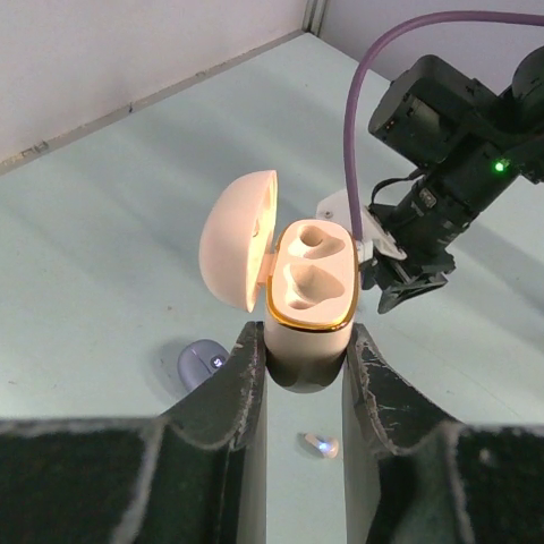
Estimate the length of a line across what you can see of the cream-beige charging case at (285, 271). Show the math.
True size: about 5.0 cm
Edges: (226, 188), (343, 351)
Size in pixels = sqrt((343 - 226)^2 + (351 - 188)^2) = 201 px
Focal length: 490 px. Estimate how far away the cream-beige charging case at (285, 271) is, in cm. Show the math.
Distance from the camera = focal length * true size / size in pixels = 490 * 5.0 / 201 = 12.2 cm
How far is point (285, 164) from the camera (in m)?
0.65
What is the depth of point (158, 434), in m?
0.04
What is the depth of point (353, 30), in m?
0.89
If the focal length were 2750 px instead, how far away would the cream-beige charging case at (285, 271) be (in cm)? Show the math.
Distance from the camera = focal length * true size / size in pixels = 2750 * 5.0 / 201 = 68.4 cm
